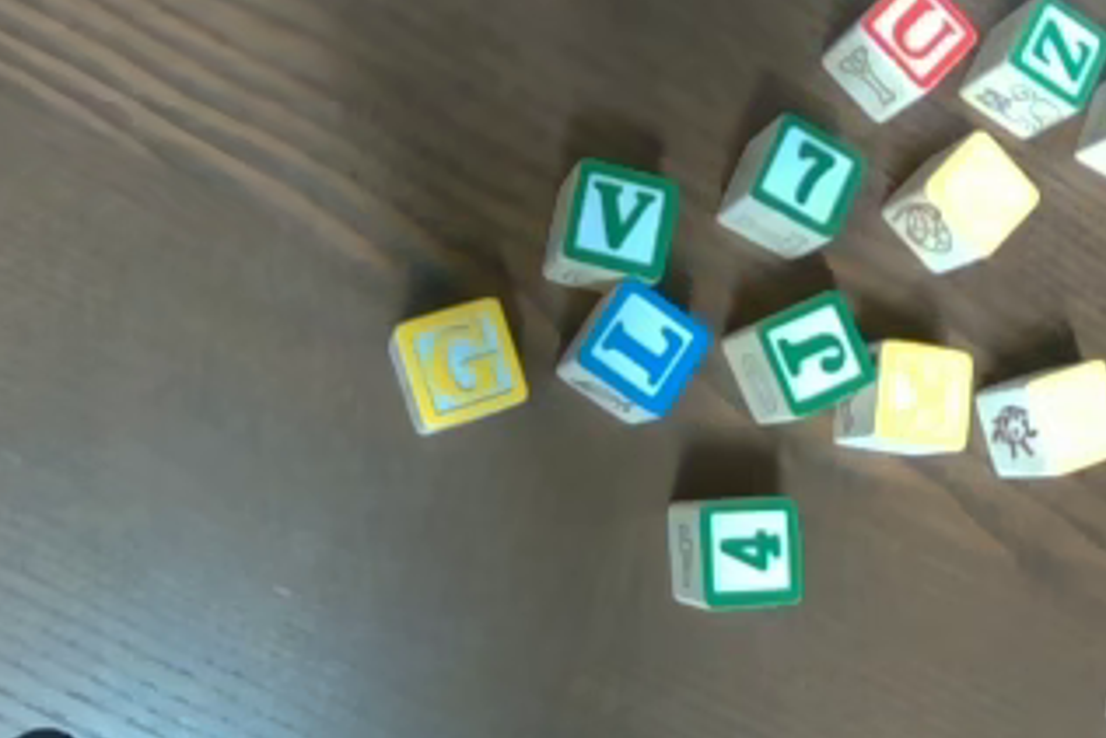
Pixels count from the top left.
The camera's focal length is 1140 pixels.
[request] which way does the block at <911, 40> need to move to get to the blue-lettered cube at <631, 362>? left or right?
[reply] left
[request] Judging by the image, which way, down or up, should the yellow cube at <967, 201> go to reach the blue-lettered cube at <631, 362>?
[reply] down
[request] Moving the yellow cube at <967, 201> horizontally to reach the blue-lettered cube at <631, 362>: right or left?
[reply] left
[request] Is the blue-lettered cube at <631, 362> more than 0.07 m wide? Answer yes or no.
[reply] no
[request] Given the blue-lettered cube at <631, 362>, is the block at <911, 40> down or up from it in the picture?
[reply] up
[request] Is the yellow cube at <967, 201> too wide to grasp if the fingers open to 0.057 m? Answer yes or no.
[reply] no
